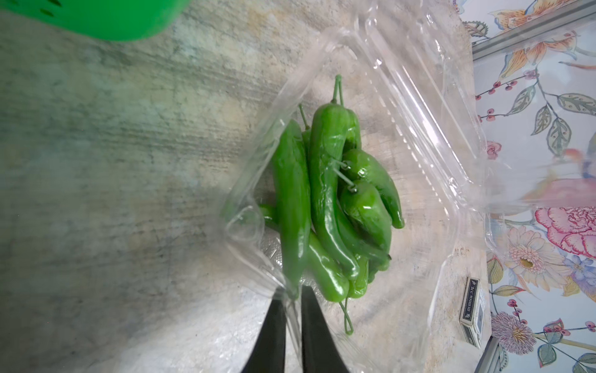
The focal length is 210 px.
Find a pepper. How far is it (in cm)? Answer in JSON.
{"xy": [288, 161], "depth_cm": 11.3}
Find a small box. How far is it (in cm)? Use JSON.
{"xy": [472, 305], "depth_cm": 37.6}
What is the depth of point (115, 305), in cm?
9.0
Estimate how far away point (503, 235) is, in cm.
55.8
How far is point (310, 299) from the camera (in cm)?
8.4
